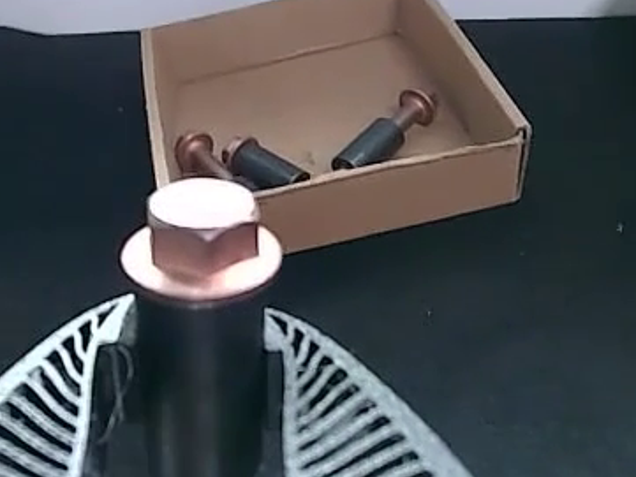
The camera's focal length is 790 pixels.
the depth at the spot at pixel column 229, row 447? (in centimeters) Close to 12.0 cm.
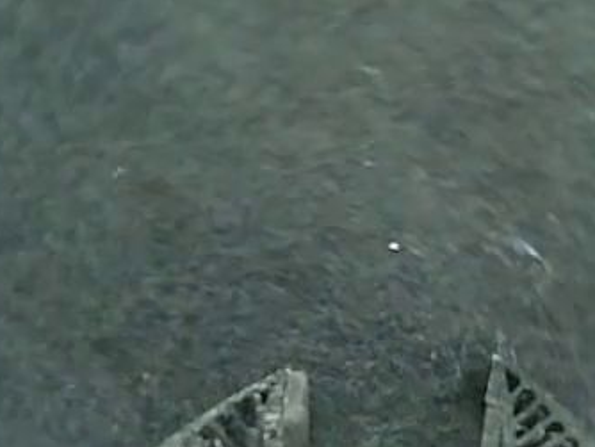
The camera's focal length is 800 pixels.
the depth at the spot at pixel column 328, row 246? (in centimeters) Close to 13.5 cm.
